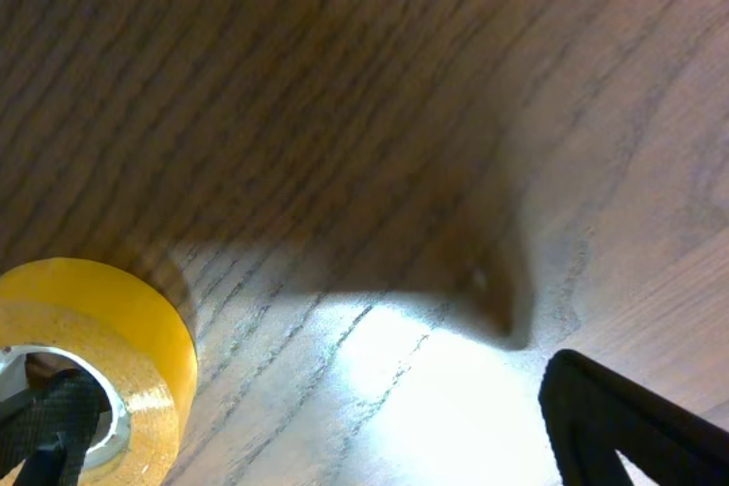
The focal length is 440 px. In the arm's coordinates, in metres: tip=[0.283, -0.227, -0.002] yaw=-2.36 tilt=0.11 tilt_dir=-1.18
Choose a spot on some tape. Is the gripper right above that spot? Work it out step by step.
Tape: at (66, 304)
Spot straight below the gripper: (298, 371)
Offset right in the image ≈ -0.043 m
Offset up in the image ≈ 0.027 m
Image right, in the arm's axes = (cos(yaw), sin(yaw)) = (cos(-2.36), sin(-2.36)) = (-0.710, -0.704)
Image up, in the arm's axes = (-sin(yaw), cos(yaw)) = (0.704, -0.710)
Move = offset right × image right + offset up × image up = -0.043 × (-0.710, -0.704) + 0.027 × (0.704, -0.710) = (0.050, 0.011) m
Target = tip + move = (0.283, -0.227) + (0.050, 0.011) = (0.333, -0.216) m
Length of the move = √(0.050² + 0.011²) = 0.051 m
Lined up (within 0.02 m)? 0.051 ≥ 0.02, so no
